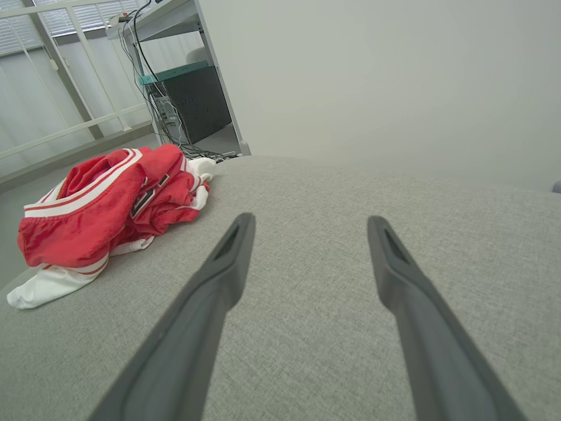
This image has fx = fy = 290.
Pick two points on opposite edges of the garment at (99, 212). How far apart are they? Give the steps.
Actual size ≈ 12.0 cm
Edges: (72, 167), (124, 253)
Size in pixels = √((124 − 72)² + (253 − 167)²) = 100 px
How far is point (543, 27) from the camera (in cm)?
42.6
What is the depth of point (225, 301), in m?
0.080
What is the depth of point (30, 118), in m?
2.136
